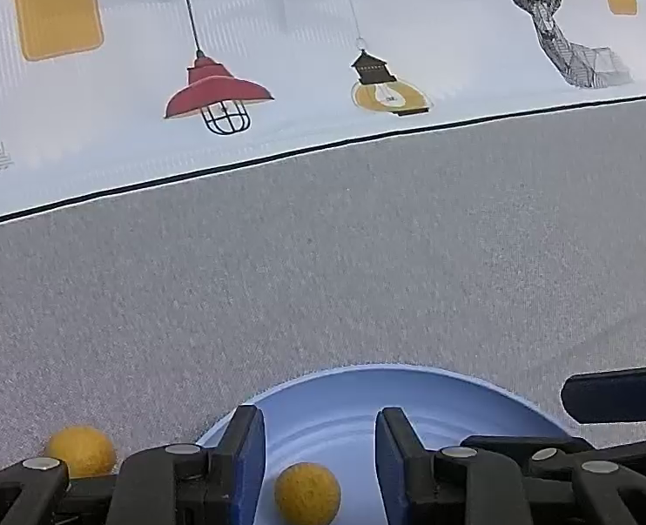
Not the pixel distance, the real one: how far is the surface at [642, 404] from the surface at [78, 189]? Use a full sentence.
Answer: The 3D distance between the surface at [642, 404] and the surface at [78, 189] comes to 33.1 centimetres.
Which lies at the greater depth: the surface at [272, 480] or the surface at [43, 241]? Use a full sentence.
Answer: Depth comparison of the surface at [272, 480] and the surface at [43, 241]: the farther is the surface at [43, 241].
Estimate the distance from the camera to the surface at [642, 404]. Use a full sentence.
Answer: The camera is separated from the surface at [642, 404] by 19.8 centimetres.
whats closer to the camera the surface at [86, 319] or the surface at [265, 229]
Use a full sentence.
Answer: Between the surface at [86, 319] and the surface at [265, 229], the lens is nearest to the surface at [86, 319].
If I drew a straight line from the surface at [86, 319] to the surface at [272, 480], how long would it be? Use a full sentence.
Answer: The direct distance between the surface at [86, 319] and the surface at [272, 480] works out to 12.9 centimetres.
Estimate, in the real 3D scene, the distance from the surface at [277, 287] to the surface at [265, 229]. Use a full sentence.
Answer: A straight line from the surface at [277, 287] to the surface at [265, 229] would be 4.5 centimetres long.
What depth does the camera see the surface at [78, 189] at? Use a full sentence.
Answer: In camera coordinates, the surface at [78, 189] has a depth of 38.0 centimetres.
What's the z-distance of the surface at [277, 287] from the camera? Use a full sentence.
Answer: As far as I can tell, the surface at [277, 287] is 34.7 centimetres from the camera.
